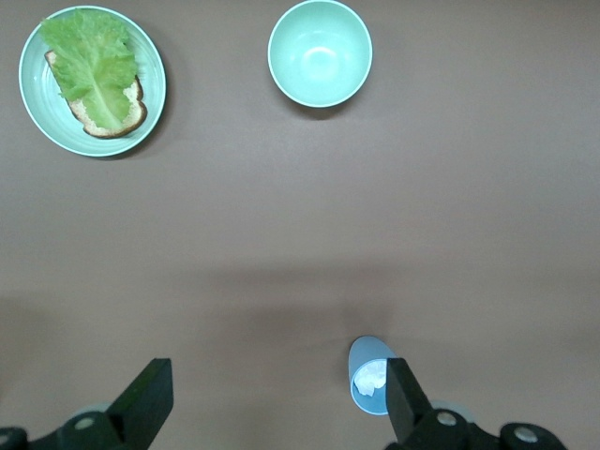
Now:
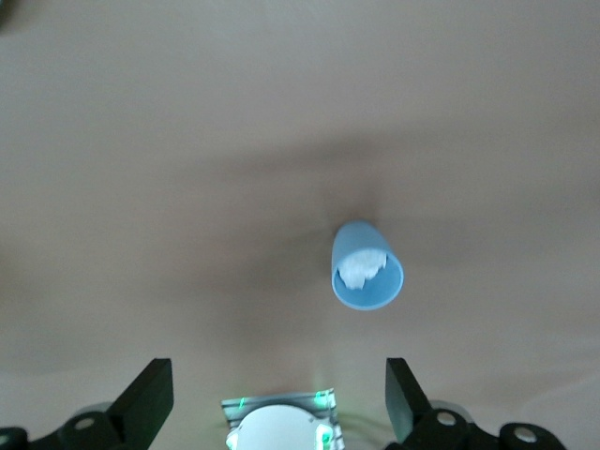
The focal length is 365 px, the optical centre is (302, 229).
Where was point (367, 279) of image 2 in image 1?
[376, 388]
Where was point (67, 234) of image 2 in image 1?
[120, 313]
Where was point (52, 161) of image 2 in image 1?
[131, 250]
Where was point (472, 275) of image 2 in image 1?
[464, 398]
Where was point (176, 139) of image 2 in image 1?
[236, 248]
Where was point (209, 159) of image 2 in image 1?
[258, 268]
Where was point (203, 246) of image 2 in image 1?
[235, 340]
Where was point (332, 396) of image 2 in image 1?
out of view
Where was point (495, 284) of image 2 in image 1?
[484, 411]
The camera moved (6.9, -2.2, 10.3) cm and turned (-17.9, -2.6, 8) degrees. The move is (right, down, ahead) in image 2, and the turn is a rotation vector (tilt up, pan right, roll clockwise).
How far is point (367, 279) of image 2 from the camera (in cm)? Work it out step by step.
In image 1: (376, 388)
Lens distortion: small
With the camera's turn undone = (376, 388) rotated by (17.9, 2.6, -8) degrees = (400, 254)
Parallax in x = 400 − 367 = 33 px
Pixels from centre = 400 − 302 = 98 px
Depth = (focal length × move right − pixels from centre × move ahead) / parallax = (365 × 6.9 − 98 × 10.3) / 33 = (2518.5 − 1009.4) / 33 = 1509.1 / 33 = 45.7 cm
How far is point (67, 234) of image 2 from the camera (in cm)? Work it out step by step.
In image 1: (120, 313)
Lens distortion: small
With the camera's turn undone = (120, 313) rotated by (17.9, 2.6, -8) degrees = (150, 219)
Parallax in x = 150 − 67 = 83 px
Pixels from centre = 150 − 302 = -152 px
Depth = (focal length × move right − pixels from centre × move ahead) / parallax = (365 × 6.9 − (-152) × 10.3) / 83 = (2518.5 − (-1565.6)) / 83 = 4084.1 / 83 = 49.2 cm
